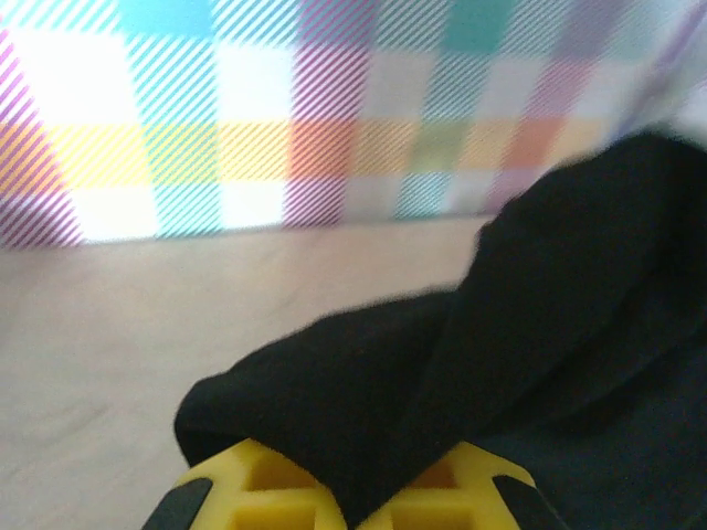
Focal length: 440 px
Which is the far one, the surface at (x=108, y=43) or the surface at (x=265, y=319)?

The surface at (x=265, y=319).

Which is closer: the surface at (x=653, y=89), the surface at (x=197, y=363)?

The surface at (x=197, y=363).

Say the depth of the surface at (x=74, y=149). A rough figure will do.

19 in.

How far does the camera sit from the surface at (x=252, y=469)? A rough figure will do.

3 in.

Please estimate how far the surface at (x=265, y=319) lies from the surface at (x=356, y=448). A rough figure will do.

18 in.

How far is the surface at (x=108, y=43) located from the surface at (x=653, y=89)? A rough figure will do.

30 in.

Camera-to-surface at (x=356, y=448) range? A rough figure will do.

3 in.

